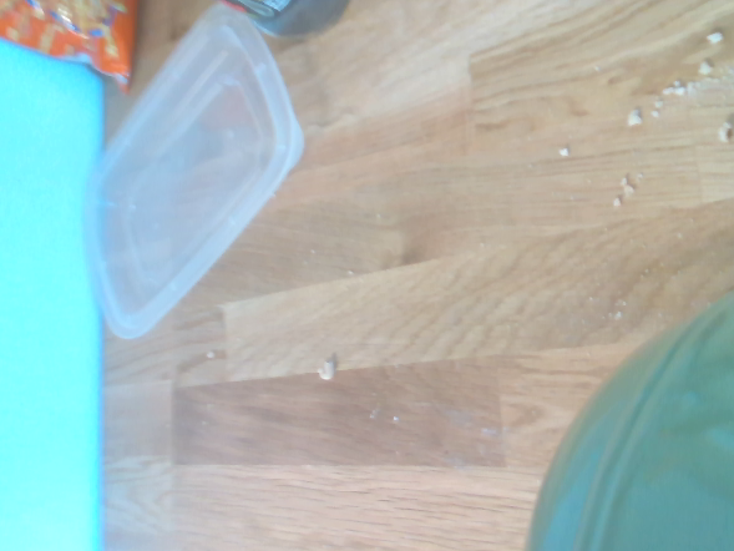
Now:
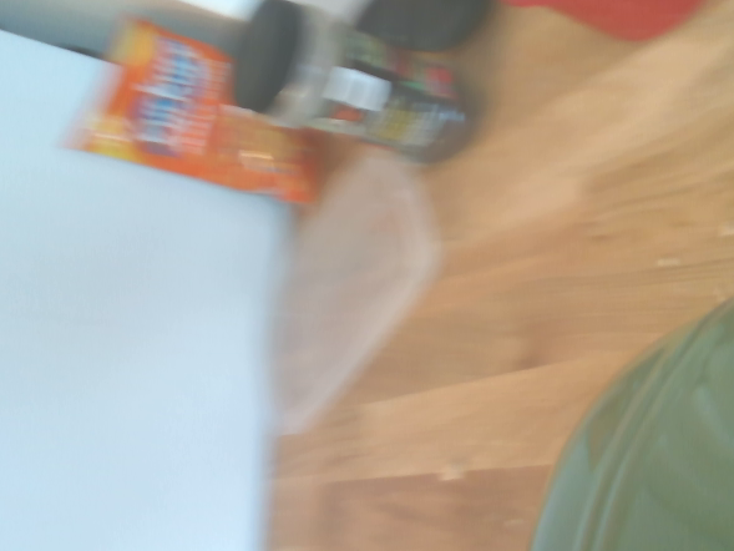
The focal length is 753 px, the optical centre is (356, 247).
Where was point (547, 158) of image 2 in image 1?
[430, 37]
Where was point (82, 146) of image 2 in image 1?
out of view
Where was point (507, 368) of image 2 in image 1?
[389, 263]
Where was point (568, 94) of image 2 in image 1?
out of view
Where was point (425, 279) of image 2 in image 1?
[289, 169]
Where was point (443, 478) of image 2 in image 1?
[318, 377]
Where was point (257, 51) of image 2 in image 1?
out of view
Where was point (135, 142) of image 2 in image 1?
out of view
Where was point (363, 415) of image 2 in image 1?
[220, 316]
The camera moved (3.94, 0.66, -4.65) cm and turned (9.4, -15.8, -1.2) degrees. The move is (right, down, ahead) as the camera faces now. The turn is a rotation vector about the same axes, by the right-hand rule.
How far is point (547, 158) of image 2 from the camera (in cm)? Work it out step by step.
Match in image 1: (430, 37)
Lens distortion: small
Corrected for the turn = (430, 37) rotated by (-9.4, 15.8, 1.2) degrees = (649, 160)
Shift in x = 649 - 547 = 102 px
Pixels from centre = 649 - 356 = 293 px
Depth = (focal length * move right - pixels from centre * move ahead) / shift = (753 * 3.94 - 293 * (-4.65)) / 102 = (2966.82 - (-1362.45)) / 102 = 4329.27 / 102 = 42.4 cm
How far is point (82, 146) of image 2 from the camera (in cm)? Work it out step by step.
Match in image 1: out of view, so can't triangulate
Depth by eye ~ 61.3 cm
